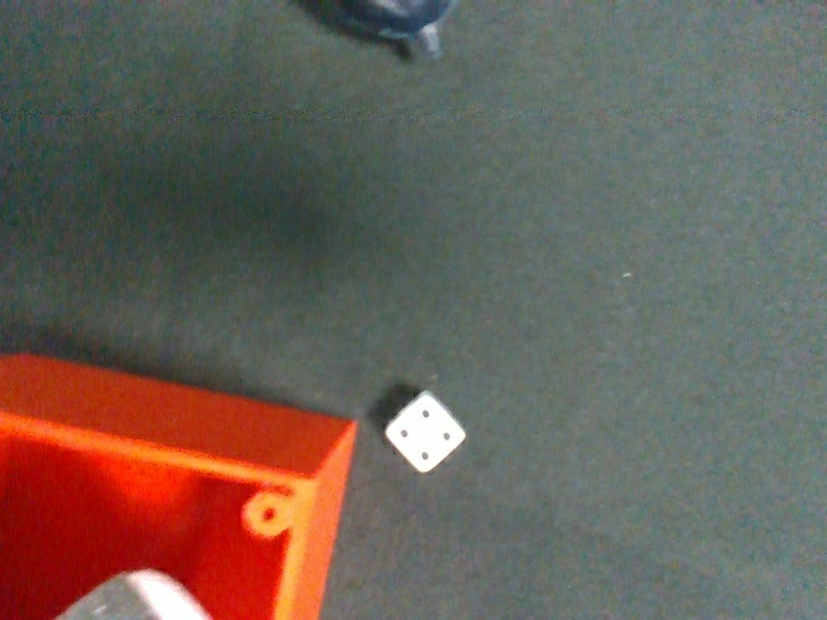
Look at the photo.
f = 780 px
### Determine the distance from the white die at column 425, row 433 to the red pot at column 168, row 503. A rough figure will do. Write numbers in words.
eighty-one millimetres

### width of the white die? A rough figure will do. Write numbers in words.
eighteen millimetres

### how far away is the red pot from the camera in this shot
A rough figure will do. Write numbers in words.
two hundred thirty-three millimetres

